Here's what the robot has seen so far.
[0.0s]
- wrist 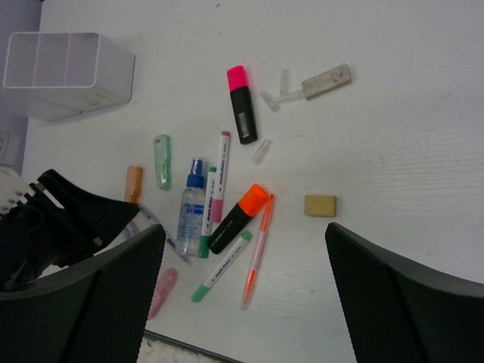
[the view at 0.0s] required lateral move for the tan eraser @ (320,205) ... right
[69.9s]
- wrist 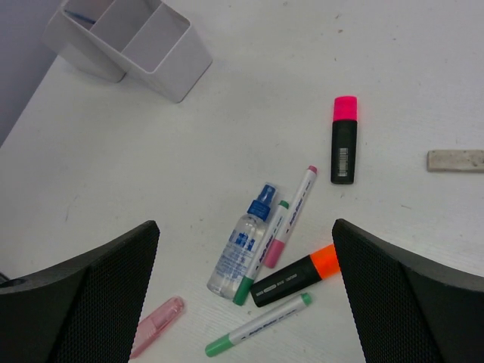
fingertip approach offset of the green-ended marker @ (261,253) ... 67 mm
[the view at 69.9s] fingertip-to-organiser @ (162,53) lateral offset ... left 119 mm
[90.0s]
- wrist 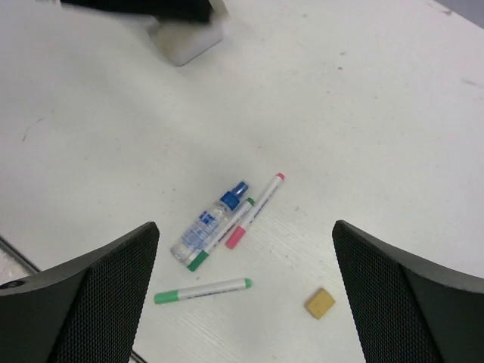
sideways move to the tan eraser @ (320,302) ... right 91 mm
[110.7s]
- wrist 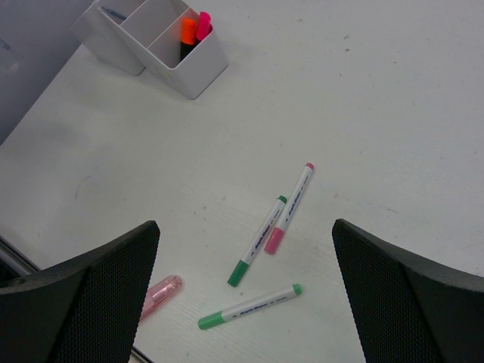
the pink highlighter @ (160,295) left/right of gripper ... left
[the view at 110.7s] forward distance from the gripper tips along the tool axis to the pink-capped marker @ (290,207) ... 127 mm
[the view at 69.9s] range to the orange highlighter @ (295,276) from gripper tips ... 170 mm
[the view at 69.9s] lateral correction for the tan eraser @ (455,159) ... right
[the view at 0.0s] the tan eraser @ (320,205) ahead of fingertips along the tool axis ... 105 mm
